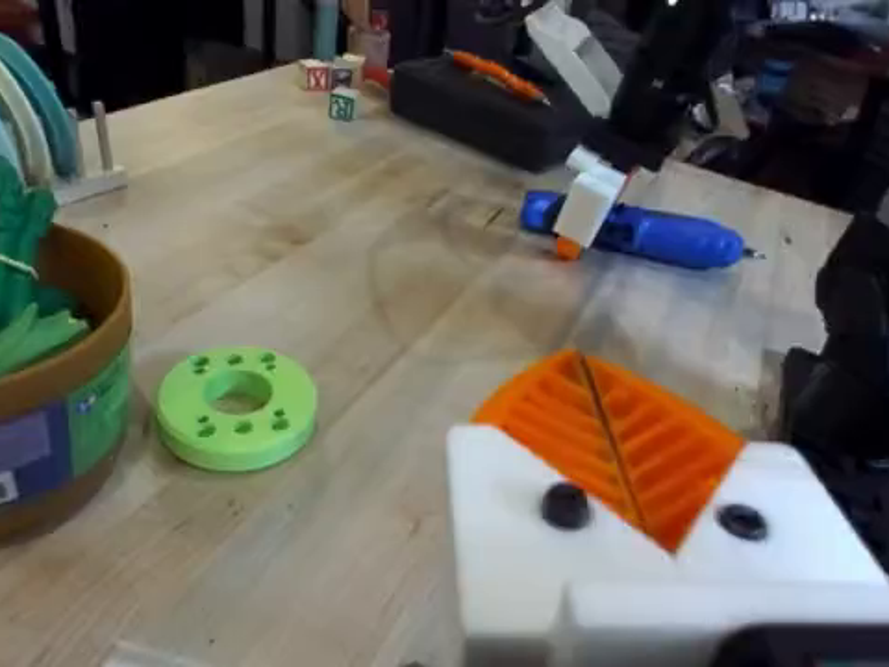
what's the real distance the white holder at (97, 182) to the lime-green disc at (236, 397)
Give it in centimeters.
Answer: Somewhere around 29.3 centimeters.
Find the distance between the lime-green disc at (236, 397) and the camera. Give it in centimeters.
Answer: 39.9 centimeters or so.
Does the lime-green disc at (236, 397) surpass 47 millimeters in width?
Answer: yes
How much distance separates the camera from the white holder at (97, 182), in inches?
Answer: 22.6 inches, roughly.
